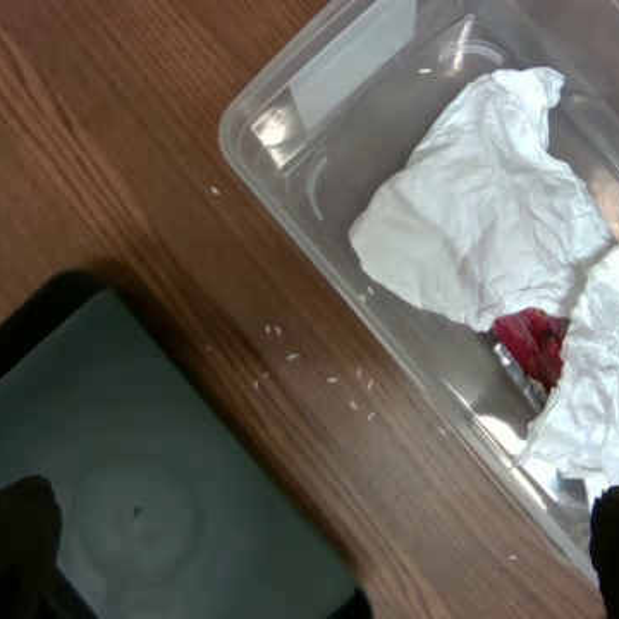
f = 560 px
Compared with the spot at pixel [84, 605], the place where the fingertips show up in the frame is higher.
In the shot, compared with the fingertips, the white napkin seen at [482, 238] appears higher.
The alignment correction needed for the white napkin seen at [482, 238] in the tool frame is 0.084 meters right and 0.026 meters down.
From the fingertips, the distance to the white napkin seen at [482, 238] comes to 0.238 meters.
